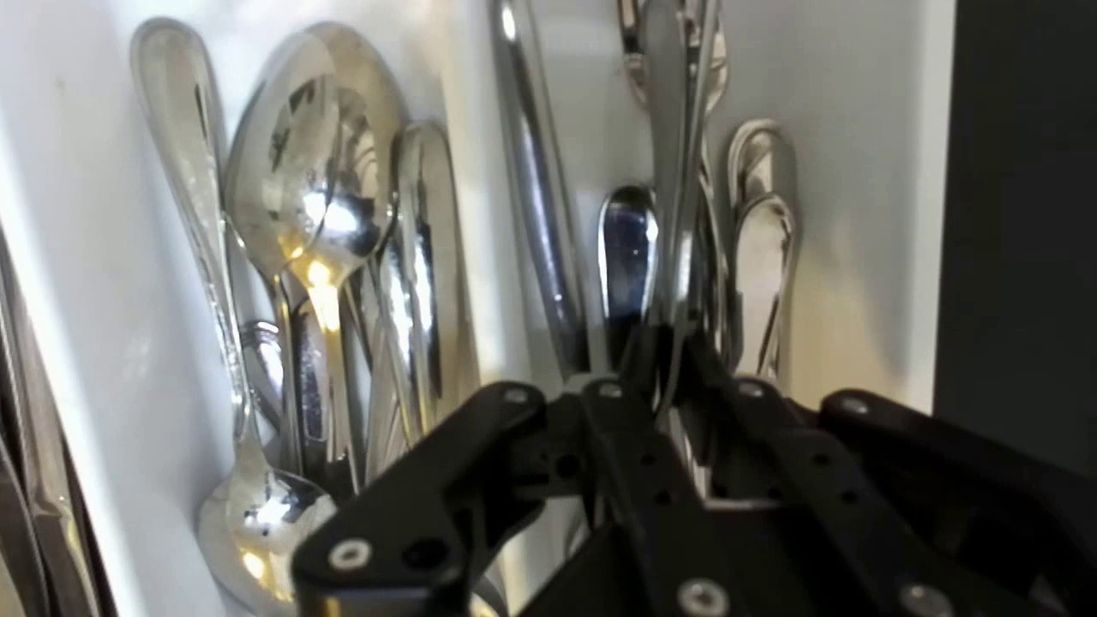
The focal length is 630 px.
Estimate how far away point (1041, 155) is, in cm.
17.6
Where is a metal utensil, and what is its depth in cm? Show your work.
Pixel: (626, 219)
Endpoints: (600, 277), (653, 277)
Span in pixels = 653 - 600 = 53 px
Physical span: about 1.4 cm
Depth = focal length * physical span / span in pixels = 630 * 1.4 / 53 = 16.6 cm
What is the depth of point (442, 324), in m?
0.17
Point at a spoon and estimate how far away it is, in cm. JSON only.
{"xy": [264, 508], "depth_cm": 17.4}
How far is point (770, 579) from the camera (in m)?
0.08
